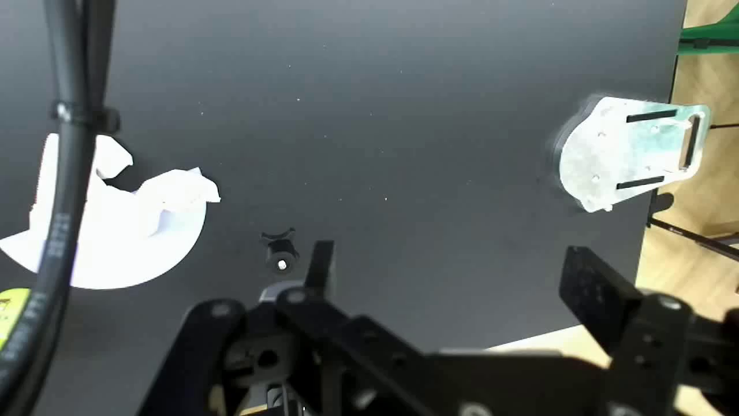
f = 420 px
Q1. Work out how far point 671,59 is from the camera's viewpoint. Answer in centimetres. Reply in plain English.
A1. From where the picture was taken, point 671,59 is about 68.4 cm away.

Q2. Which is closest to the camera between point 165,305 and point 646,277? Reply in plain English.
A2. Of point 165,305 and point 646,277, the one in front from the camera's view is point 165,305.

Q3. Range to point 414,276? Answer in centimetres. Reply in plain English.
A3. The distance between the lens and point 414,276 is 70.2 cm.

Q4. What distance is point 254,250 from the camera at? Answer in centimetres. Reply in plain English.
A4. The picture puts point 254,250 at a depth of 61.6 cm.

